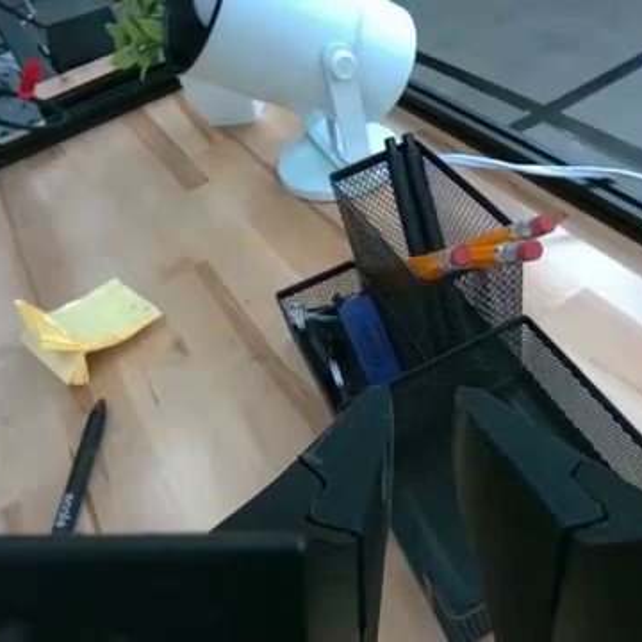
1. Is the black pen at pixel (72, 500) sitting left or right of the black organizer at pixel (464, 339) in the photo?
left
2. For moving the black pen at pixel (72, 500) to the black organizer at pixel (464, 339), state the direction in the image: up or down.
up
